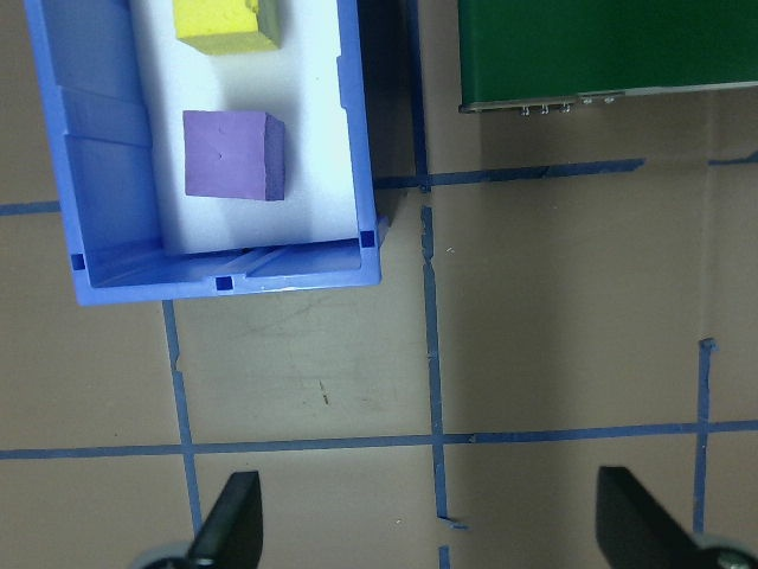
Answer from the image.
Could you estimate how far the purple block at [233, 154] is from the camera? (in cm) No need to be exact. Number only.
39
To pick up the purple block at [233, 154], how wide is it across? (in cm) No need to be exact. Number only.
7
